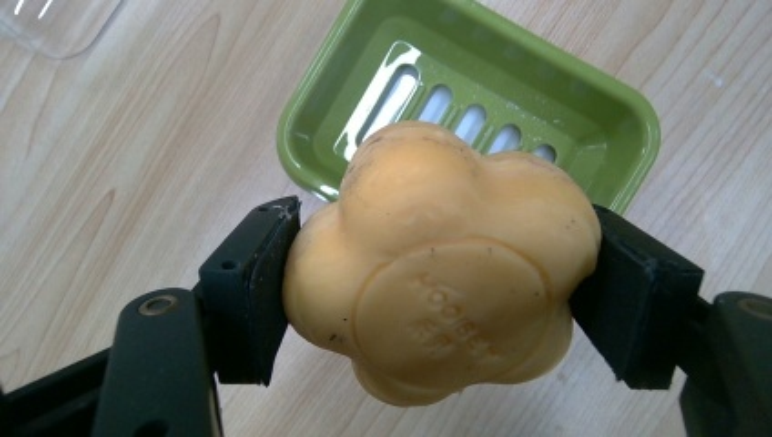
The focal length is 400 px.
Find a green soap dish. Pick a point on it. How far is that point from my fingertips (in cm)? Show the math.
Where the fingertips would meet: at (421, 225), depth ≈ 11.2 cm
Green soap dish: at (432, 60), depth ≈ 16.7 cm
Forward = object depth - fingertip depth = 16.7 - 11.2 = 5.5 cm
Right of the fingertips ≈ 1.0 cm
Down from the fingertips ≈ -6.9 cm
Straight-line distance = √(forward² + right² + down²) = √(5.5² + 1.0² + (-6.9)²) = 8.9 cm
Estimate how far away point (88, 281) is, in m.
0.19
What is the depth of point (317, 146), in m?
0.16
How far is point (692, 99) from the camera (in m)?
0.17
